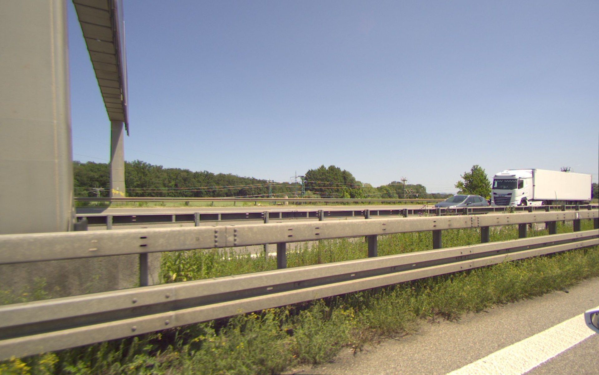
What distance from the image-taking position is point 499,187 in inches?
1244

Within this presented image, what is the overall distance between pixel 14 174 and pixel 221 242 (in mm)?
2227

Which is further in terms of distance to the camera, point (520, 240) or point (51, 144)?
point (520, 240)

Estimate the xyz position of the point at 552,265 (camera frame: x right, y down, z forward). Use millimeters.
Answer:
(4147, 1199, 5069)

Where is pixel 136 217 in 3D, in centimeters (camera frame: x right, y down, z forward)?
(-277, 44, 516)

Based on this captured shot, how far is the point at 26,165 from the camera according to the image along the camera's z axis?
309 cm

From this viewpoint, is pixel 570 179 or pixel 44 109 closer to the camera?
pixel 44 109

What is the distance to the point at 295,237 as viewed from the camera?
3.15 m

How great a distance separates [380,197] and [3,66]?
35.4 m

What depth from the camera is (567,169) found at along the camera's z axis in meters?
34.7

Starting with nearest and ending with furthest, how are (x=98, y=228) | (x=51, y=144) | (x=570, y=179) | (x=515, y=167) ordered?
(x=98, y=228), (x=51, y=144), (x=515, y=167), (x=570, y=179)

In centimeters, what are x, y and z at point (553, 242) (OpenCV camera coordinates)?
(483, 98, 589)

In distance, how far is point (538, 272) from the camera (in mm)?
4544

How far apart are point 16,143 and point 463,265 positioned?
5.51 metres

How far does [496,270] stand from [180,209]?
5.01 meters

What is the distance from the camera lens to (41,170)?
3162 millimetres

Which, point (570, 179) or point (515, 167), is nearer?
point (515, 167)

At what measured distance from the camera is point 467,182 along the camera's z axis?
54.6 meters

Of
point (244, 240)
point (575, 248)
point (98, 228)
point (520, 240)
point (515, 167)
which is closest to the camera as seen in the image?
point (98, 228)

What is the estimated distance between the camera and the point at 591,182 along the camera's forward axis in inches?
1495

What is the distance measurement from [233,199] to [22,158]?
24.9m

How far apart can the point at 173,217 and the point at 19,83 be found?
285 centimetres

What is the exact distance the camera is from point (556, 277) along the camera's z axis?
193 inches
